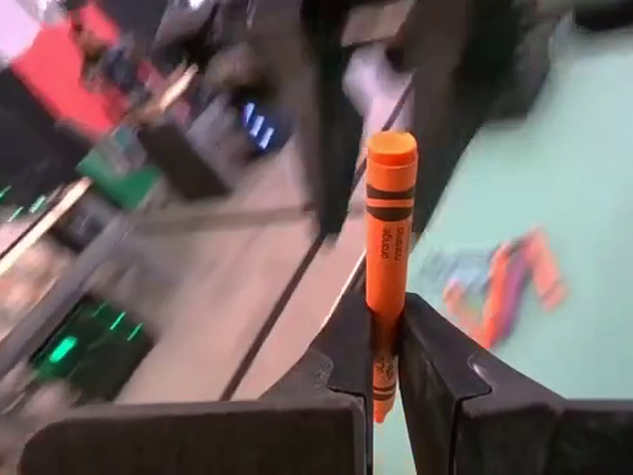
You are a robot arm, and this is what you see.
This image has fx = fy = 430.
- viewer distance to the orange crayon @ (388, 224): 8.0 centimeters.
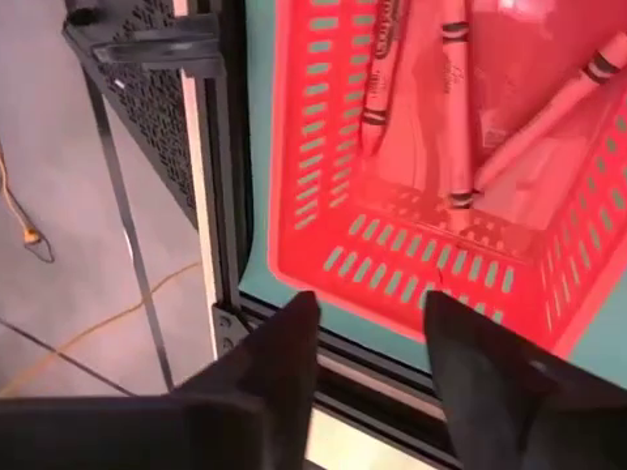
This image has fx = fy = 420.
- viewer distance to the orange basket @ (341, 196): 20.5 centimeters.
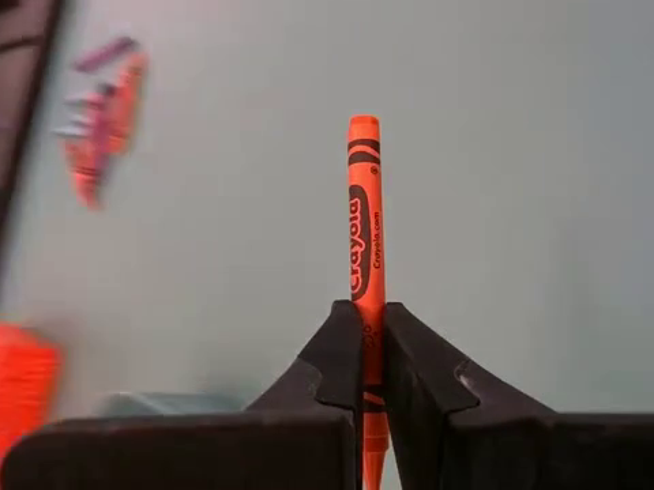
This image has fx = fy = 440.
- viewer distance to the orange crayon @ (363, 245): 10.2 centimeters.
